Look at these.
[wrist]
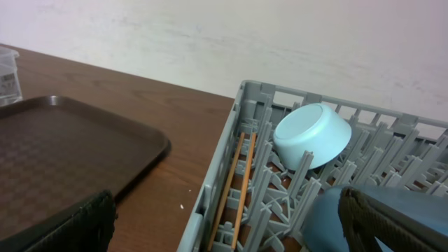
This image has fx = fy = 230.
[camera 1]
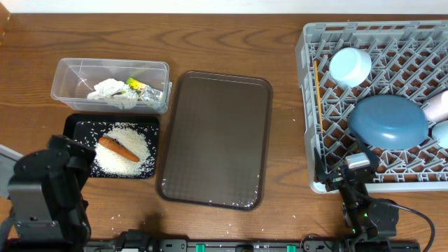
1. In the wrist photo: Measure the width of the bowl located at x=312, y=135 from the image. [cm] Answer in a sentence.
Measured across, the bowl located at x=312, y=135 comes to 10.6 cm.
